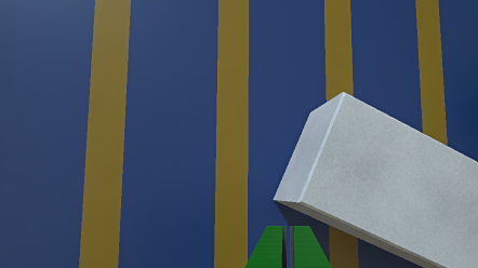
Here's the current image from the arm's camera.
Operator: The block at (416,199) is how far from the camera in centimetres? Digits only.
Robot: 13
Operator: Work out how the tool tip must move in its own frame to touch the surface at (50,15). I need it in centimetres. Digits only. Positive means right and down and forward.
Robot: (-9, -6, 6)
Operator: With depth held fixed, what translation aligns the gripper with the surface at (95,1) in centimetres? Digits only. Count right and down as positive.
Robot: (-8, -6)
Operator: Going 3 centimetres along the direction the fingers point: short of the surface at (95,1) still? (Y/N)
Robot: Y
